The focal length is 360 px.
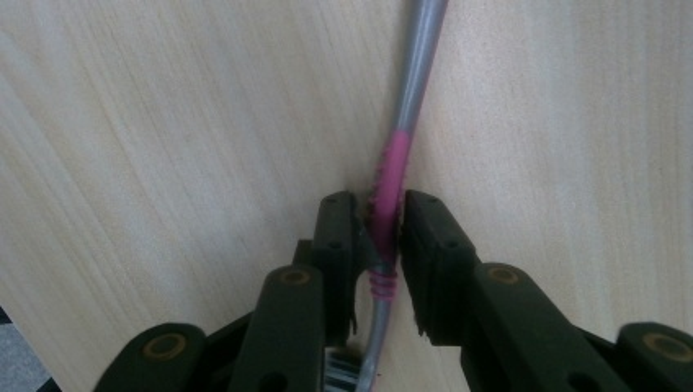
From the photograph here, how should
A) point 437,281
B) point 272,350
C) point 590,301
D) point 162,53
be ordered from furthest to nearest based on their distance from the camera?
point 590,301
point 162,53
point 437,281
point 272,350

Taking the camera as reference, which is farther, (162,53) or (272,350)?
(162,53)

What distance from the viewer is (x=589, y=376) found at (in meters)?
0.046

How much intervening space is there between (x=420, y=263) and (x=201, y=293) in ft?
0.292

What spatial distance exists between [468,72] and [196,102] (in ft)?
0.263

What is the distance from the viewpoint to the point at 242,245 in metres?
0.122

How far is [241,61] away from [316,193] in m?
0.045

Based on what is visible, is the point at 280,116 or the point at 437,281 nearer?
the point at 437,281

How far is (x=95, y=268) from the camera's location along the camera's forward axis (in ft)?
0.418

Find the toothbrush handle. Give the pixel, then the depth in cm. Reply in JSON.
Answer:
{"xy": [393, 164], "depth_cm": 9.4}

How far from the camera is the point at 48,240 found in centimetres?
12.4

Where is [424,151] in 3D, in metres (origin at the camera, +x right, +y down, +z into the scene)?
(0.024, -0.014, 0.109)

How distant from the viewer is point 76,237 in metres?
0.123

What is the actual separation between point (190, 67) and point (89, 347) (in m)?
0.118

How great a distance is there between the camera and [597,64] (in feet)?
0.325

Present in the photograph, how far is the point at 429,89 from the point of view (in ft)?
0.337

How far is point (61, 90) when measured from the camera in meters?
0.107

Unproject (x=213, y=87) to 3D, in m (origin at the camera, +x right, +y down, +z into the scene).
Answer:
(-0.039, -0.032, 0.105)
